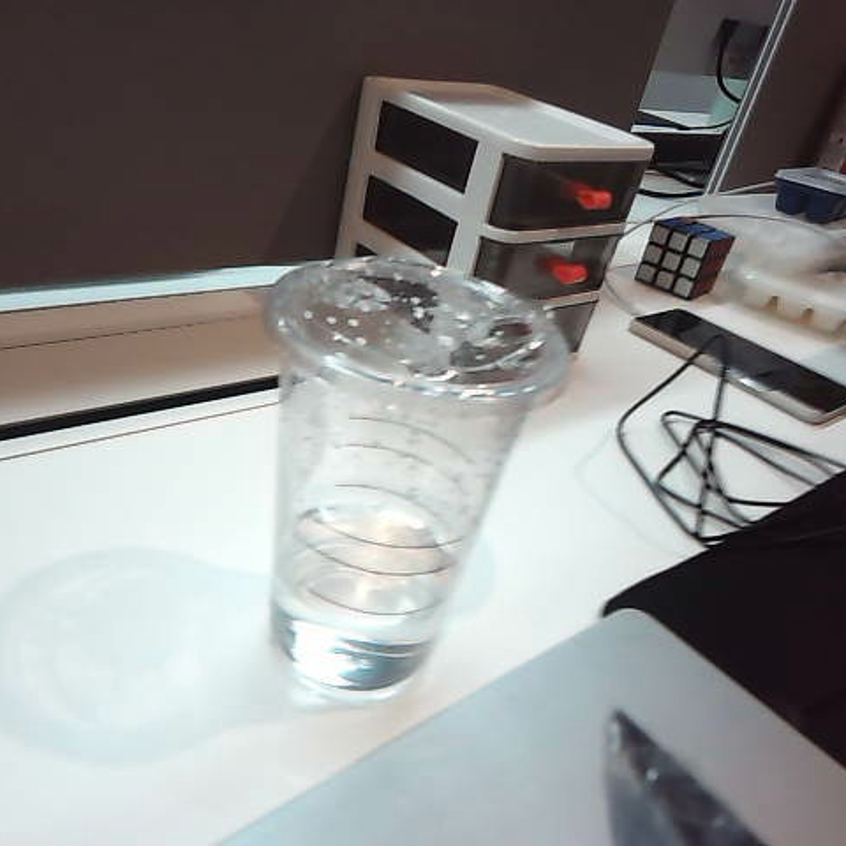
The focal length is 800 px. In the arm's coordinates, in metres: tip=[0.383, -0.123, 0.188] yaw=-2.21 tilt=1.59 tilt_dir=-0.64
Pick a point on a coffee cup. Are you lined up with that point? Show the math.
Coffee cup: pixel (402, 474)
Going straight down, the gripper lands: below the picture
Gap right in the picture ~ 0.028 m
Gap up in the picture ~ 0.134 m
Picture right, in the arm's axes = (cos(yaw), sin(yaw)) = (cos(-2.21), sin(-2.21)) = (-0.597, -0.803)
Picture up, in the arm's axes = (-sin(yaw), cos(yaw)) = (0.803, -0.597)
Move = gap right * picture right + gap up * picture up = 0.028 * (-0.597, -0.803) + 0.134 * (0.803, -0.597) = (0.091, -0.102) m
New position = tip + move = (0.383, -0.123) + (0.091, -0.102) = (0.474, -0.225) m
Length of the move = sqrt(0.091**2 + (-0.102)**2) = 0.137 m
Lined up (within 0.02 m)? 0.137 >= 0.02, so no
